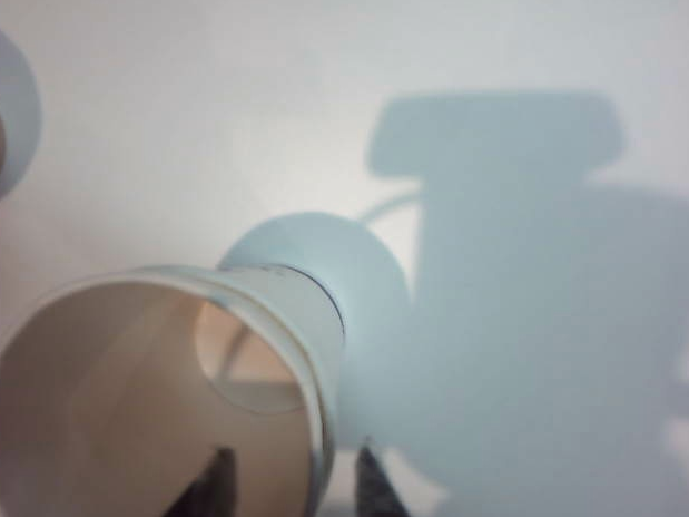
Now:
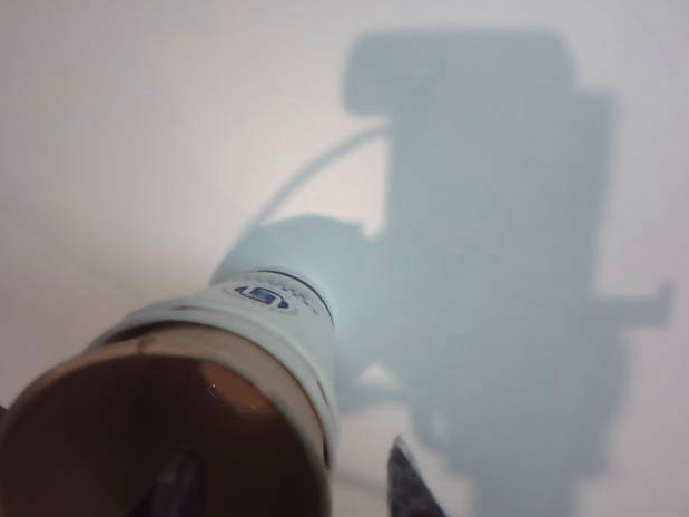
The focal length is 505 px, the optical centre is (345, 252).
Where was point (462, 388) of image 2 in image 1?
[487, 456]
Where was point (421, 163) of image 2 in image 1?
[457, 190]
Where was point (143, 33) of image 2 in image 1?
[167, 32]
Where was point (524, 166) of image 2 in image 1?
[576, 203]
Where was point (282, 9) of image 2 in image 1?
[316, 14]
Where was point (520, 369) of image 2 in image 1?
[558, 440]
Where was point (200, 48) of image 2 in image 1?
[226, 51]
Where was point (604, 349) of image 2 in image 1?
[661, 426]
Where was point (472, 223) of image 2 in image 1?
[511, 263]
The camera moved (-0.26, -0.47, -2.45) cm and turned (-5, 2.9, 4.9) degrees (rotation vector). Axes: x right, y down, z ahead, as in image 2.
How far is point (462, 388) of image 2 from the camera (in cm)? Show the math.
Match in image 1: (487, 456)
Lens distortion: small
Corrected for the turn = (487, 456) rotated by (5, -2.9, -4.9) degrees = (470, 393)
Shift in x = 470 - 462 = 8 px, too small to triangulate
Depth by eye ~ 22.3 cm
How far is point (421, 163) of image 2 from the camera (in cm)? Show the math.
Match in image 1: (457, 190)
Lens distortion: small
Corrected for the turn = (457, 190) rotated by (5, -2.9, -4.9) degrees = (424, 137)
Shift in y = 137 - 163 = -26 px
Pixels from centre = 137 - 252 = -115 px
Depth = (focal length * move down - pixels from centre * move ahead) / shift = (505 * (-0.47) - (-115) * (-2.45)) / (-26) = (-237.35 - 281.75) / (-26) = -519.1 / (-26) = 20.0 cm
